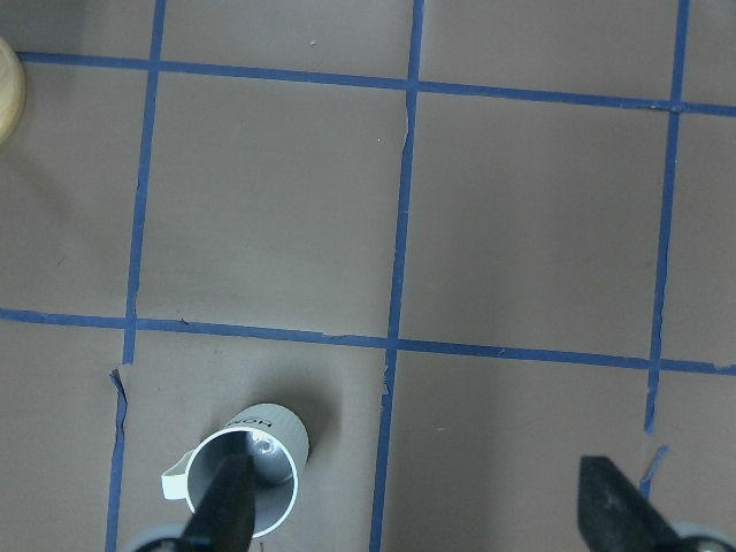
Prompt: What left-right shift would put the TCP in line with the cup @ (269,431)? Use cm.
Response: left 9.0 cm

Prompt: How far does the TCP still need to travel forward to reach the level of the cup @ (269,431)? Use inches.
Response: 9.0 in

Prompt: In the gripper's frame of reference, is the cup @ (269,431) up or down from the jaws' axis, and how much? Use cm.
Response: down 8.4 cm

